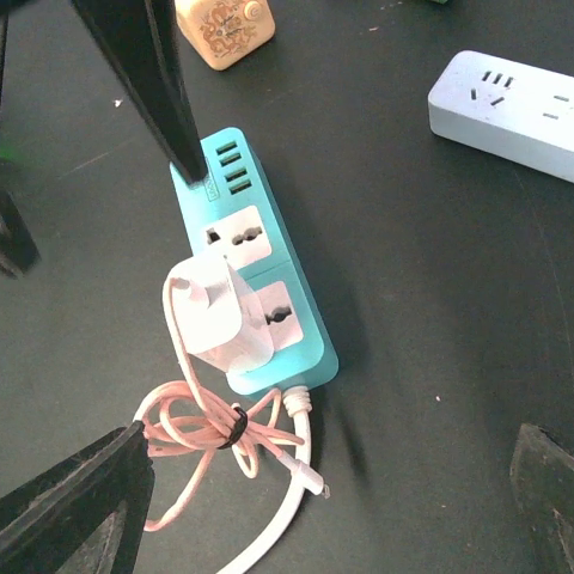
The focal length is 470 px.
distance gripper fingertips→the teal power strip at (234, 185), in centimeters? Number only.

19.7

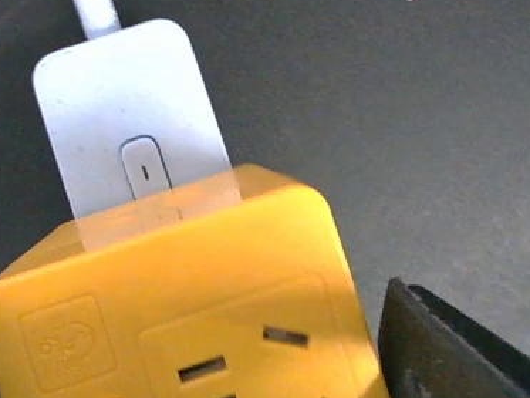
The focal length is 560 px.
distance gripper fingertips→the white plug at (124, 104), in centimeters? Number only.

6.6

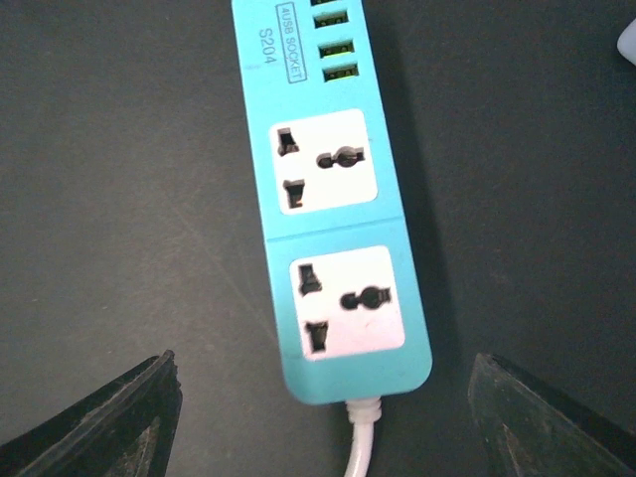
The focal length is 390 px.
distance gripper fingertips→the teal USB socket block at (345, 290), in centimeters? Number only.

3.9

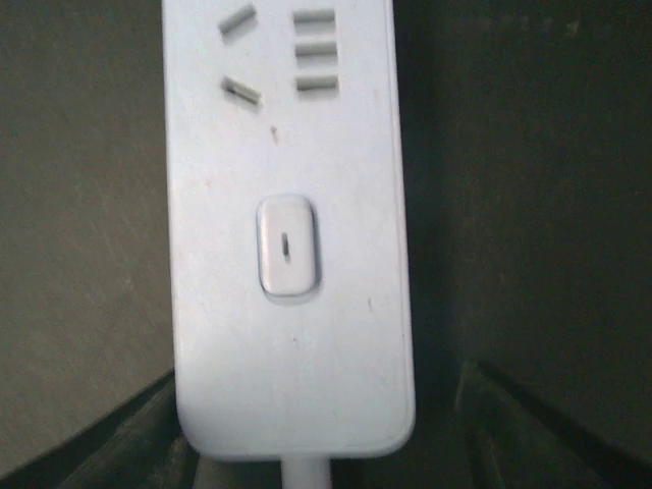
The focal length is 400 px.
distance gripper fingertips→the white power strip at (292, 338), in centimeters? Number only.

3.0

